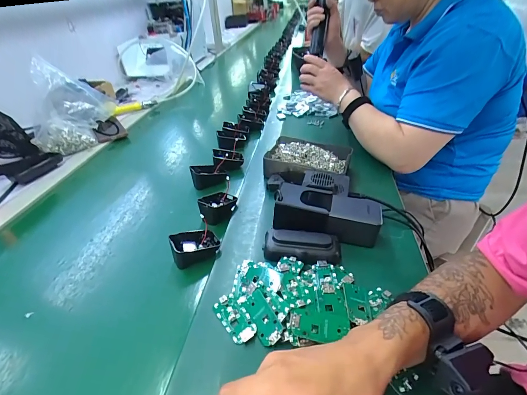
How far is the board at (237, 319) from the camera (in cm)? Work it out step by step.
Opposite edges: (220, 297), (249, 340)
Real size ≈ 6.1 cm
Size in pixels = sqrt((249 - 220)^2 + (340 - 297)^2) = 52 px
Focal length ≈ 300 px
Depth = focal length * real size / size in pixels = 300 * 6.1 / 52 = 35.2 cm
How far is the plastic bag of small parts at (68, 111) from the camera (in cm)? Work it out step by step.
Opposite edges: (43, 58), (43, 151)
Real size ≈ 22.2 cm
Size in pixels = 151 - 58 = 93 px
Depth = focal length * real size / size in pixels = 300 * 22.2 / 93 = 71.6 cm
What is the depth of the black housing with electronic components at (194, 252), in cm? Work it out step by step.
Opposite edges: (172, 253), (220, 241)
Real size ≈ 7.3 cm
Size in pixels = sqrt((220 - 172)^2 + (253 - 241)^2) = 49 px
Depth = focal length * real size / size in pixels = 300 * 7.3 / 49 = 44.7 cm
